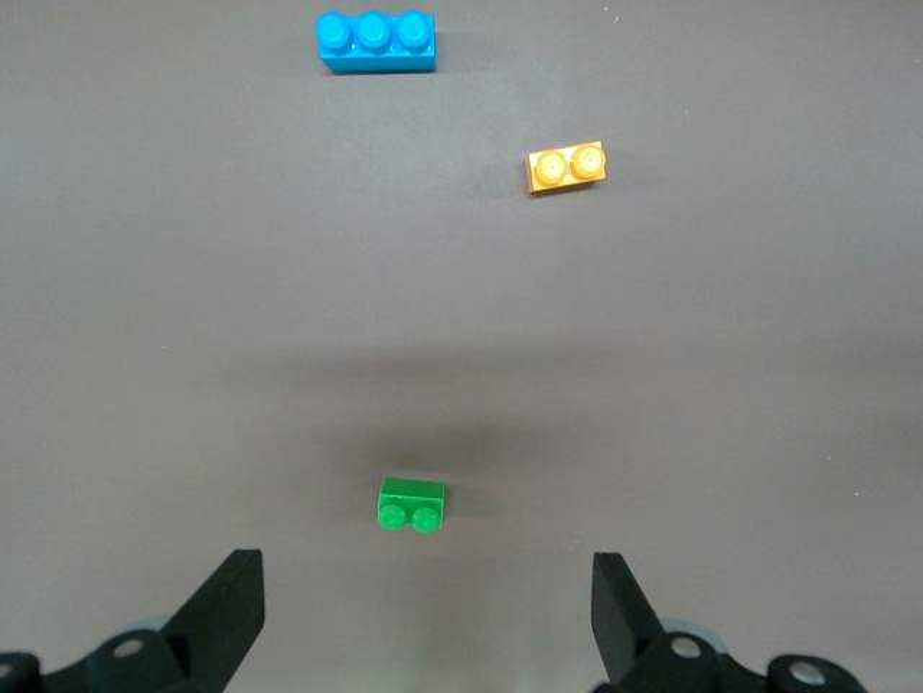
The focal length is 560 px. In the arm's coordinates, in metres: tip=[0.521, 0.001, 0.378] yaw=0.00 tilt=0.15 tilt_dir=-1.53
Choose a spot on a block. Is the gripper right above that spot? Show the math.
Block: pixel (372, 42)
Going straight down, the gripper lands at: (452, 322)
Error right in the image ≈ -0.058 m
Error up in the image ≈ 0.235 m
Image right, in the arm's axes = (cos(yaw), sin(yaw)) = (cos(0.00), sin(0.00)) = (1.000, 0.000)
Image up, in the arm's axes = (-sin(yaw), cos(yaw)) = (0.000, 1.000)
Move = error right · image right + error up · image up = -0.058 · (1.000, 0.000) + 0.235 · (0.000, 1.000) = (-0.058, 0.235) m
Target = tip + move = (0.521, 0.001) + (-0.058, 0.235) = (0.463, 0.236) m
Distance to move = √((-0.058)² + 0.235²) = 0.242 m
Lined up (within 0.02 m)? 0.242 ≥ 0.02, so no
